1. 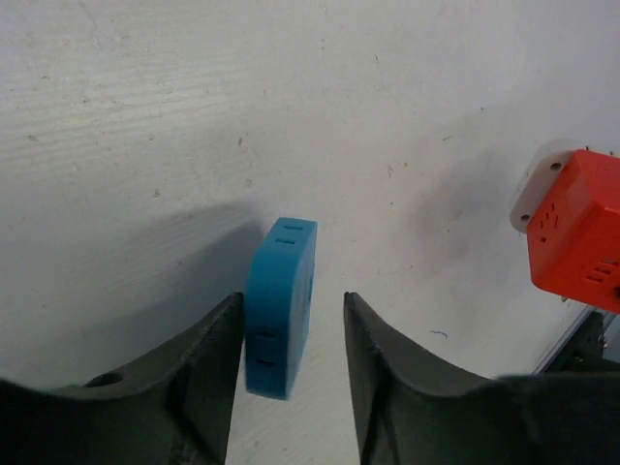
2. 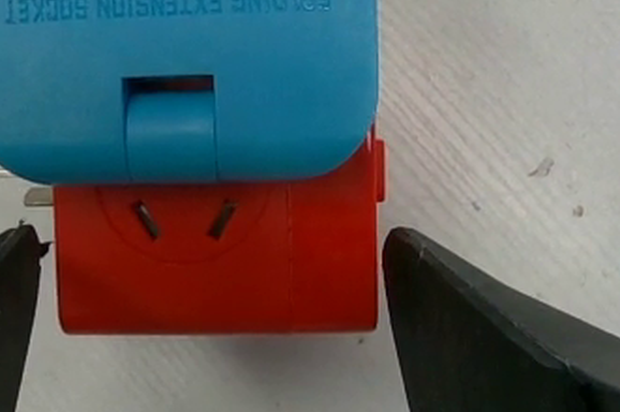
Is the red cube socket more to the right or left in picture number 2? Left.
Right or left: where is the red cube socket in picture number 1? Right.
